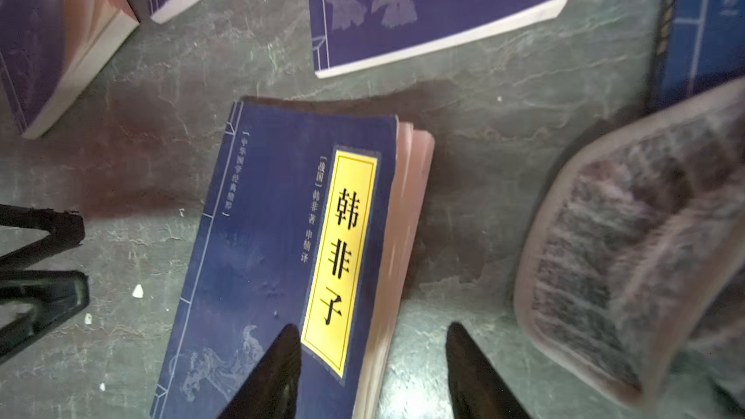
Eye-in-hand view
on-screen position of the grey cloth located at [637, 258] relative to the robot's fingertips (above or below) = above
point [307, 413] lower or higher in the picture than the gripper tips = lower
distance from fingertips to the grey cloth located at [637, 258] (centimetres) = 10
